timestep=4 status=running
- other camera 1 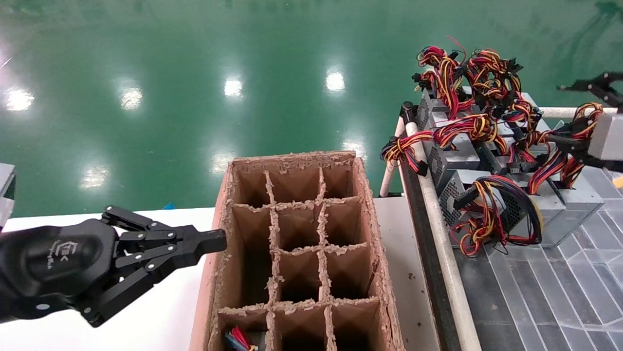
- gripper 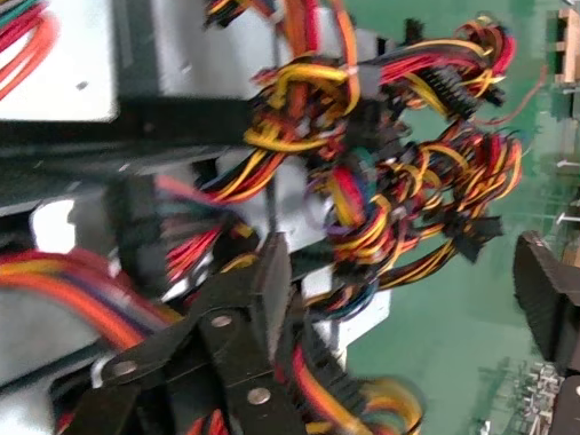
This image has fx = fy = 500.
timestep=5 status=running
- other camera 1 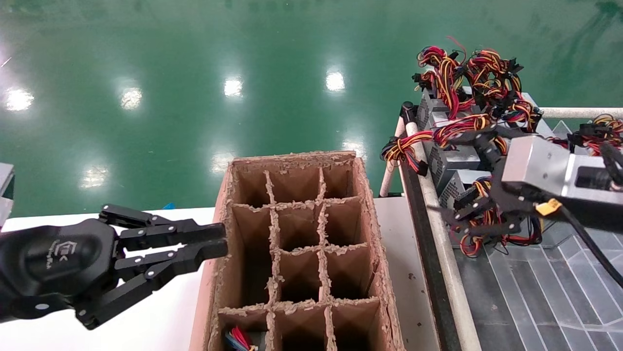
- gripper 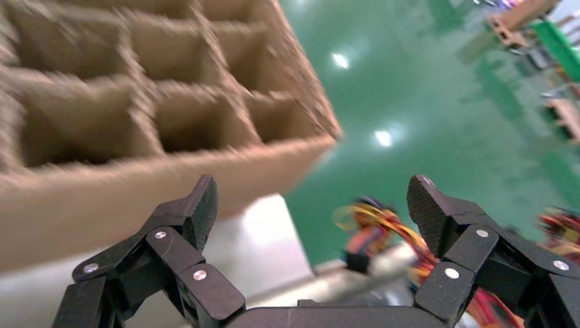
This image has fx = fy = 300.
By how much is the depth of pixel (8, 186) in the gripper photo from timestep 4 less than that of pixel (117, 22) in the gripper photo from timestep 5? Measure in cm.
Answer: 9.8 centimeters
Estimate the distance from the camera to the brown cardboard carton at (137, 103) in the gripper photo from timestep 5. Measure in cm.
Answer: 27.0 centimeters
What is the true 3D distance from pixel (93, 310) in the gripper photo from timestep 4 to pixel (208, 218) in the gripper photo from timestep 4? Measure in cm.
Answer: 7.9 centimeters
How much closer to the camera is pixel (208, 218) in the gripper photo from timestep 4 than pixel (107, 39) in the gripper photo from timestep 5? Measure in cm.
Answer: 4.9 centimeters
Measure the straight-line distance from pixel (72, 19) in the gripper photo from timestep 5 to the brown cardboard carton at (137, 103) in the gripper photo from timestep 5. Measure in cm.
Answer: 8.5 centimeters
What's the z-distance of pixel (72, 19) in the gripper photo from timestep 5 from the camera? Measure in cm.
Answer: 25.3 centimeters
